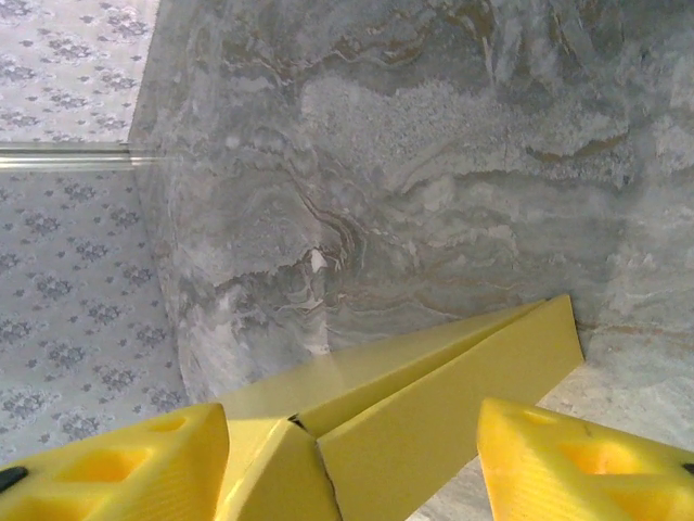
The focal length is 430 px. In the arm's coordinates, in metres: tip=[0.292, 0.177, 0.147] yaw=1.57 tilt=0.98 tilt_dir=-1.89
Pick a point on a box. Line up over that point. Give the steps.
Box: pixel (435, 407)
Where the gripper would land: (617, 313)
Gap right in the image ≈ -0.013 m
Gap up in the image ≈ -0.016 m
Image right, in the arm's axes = (cos(yaw), sin(yaw)) = (cos(1.57), sin(1.57)) = (0.001, 1.000)
Image up, in the arm's axes = (-sin(yaw), cos(yaw)) = (-1.000, 0.001)
Move = gap right · image right + gap up · image up = -0.013 · (0.001, 1.000) + (-0.016) · (-1.000, 0.001) = (0.016, -0.013) m
Goal = tip + move = (0.292, 0.177) + (0.016, -0.013) = (0.308, 0.164) m
Distance to move = √(0.016² + (-0.013)²) = 0.021 m
Lined up before moving (within 0.02 m)? 0.021 ≥ 0.02, so no
